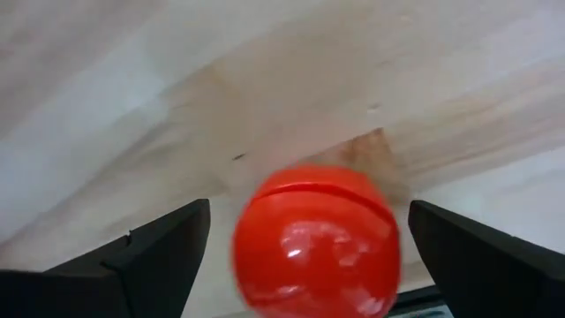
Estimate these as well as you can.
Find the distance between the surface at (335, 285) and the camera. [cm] Approx. 8.4 cm
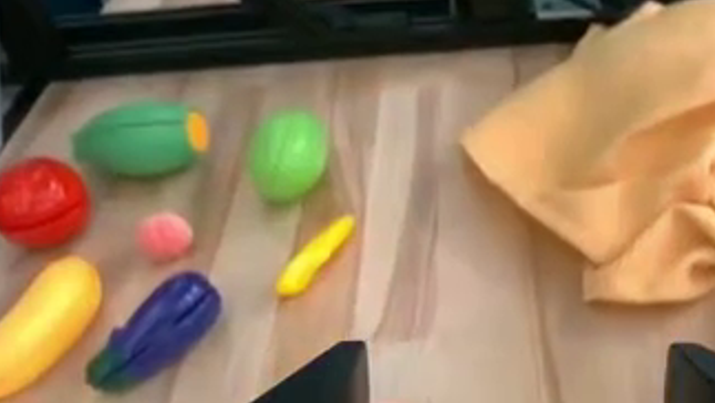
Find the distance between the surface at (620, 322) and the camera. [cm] Approx. 34.2 cm
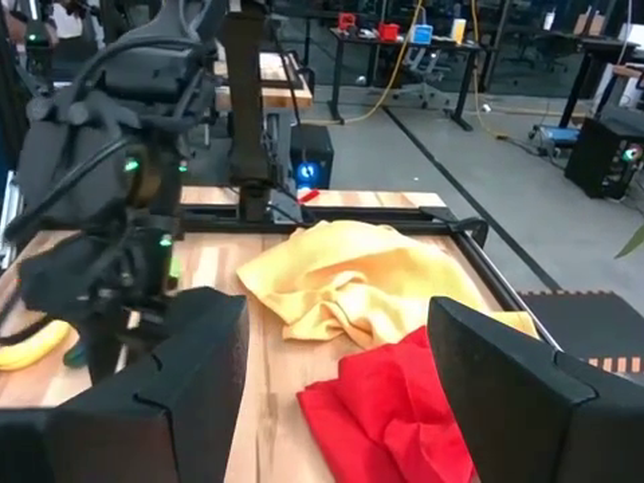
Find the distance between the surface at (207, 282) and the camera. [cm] Approx. 62.6 cm
